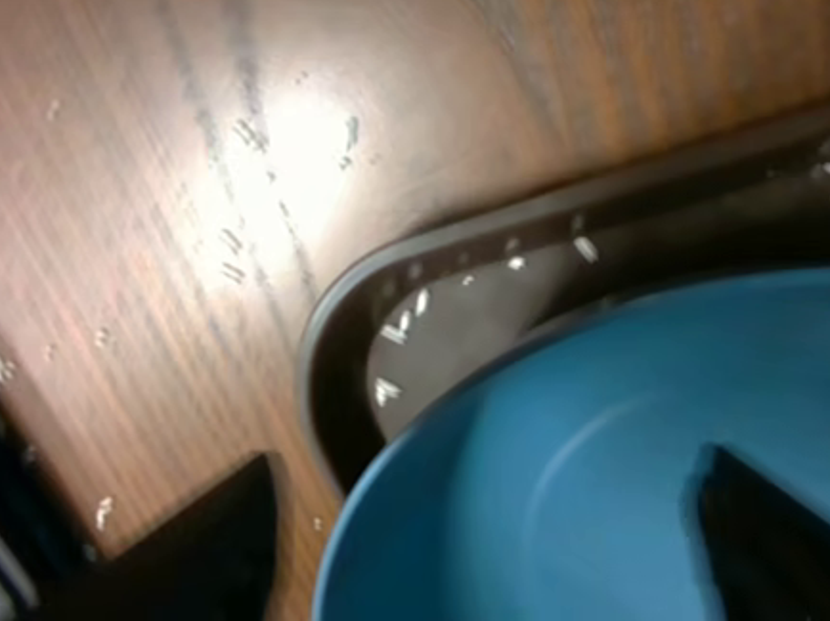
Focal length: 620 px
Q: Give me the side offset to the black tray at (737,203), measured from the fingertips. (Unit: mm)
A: 58 millimeters right
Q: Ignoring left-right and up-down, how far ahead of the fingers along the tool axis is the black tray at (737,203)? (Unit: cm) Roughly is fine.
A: 6 centimeters
